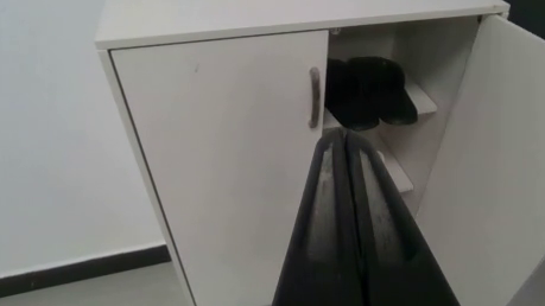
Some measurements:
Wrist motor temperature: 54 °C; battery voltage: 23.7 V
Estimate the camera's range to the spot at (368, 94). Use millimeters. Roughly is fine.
628

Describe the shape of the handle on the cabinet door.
It is a slim, elongated vertical bar that is slightly curved.

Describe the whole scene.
A white two-door cabinet stands against a pale wall with a dark baseboard. Its right door is swung open, showing dark items on a shelf inside, while the left door is shut. Black gripper fingers reach in from the bottom of the view.

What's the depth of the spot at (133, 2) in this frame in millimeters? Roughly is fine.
444

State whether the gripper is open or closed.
It looks closed.

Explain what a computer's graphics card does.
It processes and renders images so they can be shown on a display.

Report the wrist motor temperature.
54 °C

